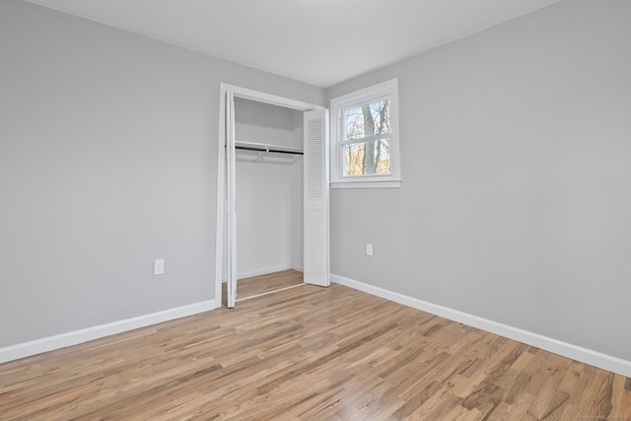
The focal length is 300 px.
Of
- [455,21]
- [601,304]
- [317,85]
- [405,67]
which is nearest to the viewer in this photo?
[601,304]

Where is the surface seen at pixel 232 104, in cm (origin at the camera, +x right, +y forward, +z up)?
(-83, 300, 106)

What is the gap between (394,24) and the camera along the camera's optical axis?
2.39m

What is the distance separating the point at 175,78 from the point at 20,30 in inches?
39.6

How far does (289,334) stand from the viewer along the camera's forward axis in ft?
7.93

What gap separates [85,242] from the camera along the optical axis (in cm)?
231

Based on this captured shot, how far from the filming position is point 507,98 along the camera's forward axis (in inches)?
92.0

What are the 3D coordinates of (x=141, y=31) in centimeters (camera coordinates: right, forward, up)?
(-144, 249, 148)

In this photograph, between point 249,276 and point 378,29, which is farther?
point 249,276

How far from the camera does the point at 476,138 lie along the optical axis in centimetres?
252

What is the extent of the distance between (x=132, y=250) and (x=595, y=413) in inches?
125

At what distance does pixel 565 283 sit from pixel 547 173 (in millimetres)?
778

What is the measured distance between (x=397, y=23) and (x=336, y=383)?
8.57 feet

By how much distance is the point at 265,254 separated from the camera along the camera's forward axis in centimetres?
423

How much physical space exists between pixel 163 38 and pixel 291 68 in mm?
1225

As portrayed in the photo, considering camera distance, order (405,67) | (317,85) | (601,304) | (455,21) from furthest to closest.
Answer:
(317,85), (405,67), (455,21), (601,304)

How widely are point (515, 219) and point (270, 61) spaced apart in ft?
8.67

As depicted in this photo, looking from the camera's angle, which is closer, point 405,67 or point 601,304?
point 601,304

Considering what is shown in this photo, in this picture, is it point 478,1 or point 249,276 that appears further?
point 249,276

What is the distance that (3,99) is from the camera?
6.63ft

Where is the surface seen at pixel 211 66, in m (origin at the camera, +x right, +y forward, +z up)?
(-1.01, 2.92, 1.39)

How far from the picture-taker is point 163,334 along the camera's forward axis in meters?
2.43

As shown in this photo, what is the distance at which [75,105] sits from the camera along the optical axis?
2264 millimetres
